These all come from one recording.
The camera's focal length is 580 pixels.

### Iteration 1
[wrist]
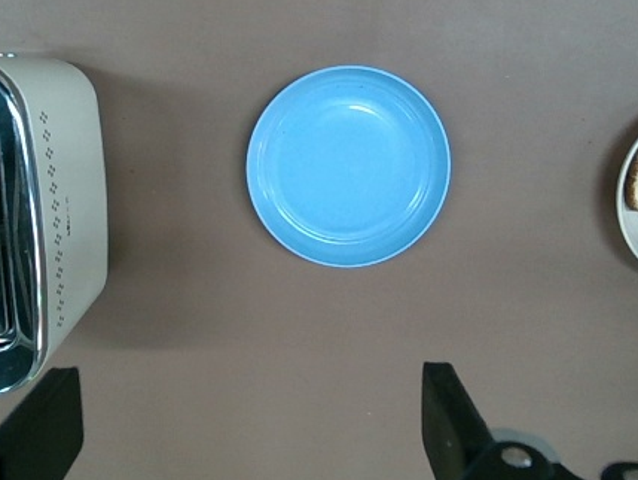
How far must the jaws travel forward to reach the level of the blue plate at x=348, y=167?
Ignoring sideways offset, the blue plate at x=348, y=167 is ahead of the fingertips along the approach axis by 41.5cm.

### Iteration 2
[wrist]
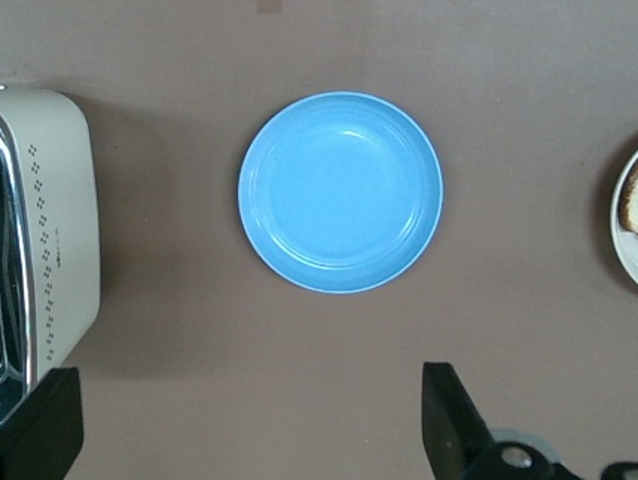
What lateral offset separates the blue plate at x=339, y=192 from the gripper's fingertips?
The lateral move that lines the hand up with the blue plate at x=339, y=192 is 5.7cm to the right.
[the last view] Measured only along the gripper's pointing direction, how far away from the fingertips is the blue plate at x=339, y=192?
Along the gripper's pointing direction, the blue plate at x=339, y=192 lies ahead of the fingertips by 41.2cm.
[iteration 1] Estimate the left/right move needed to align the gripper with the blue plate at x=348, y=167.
The off-center distance of the blue plate at x=348, y=167 from the gripper centerline is 6.6cm to the right.
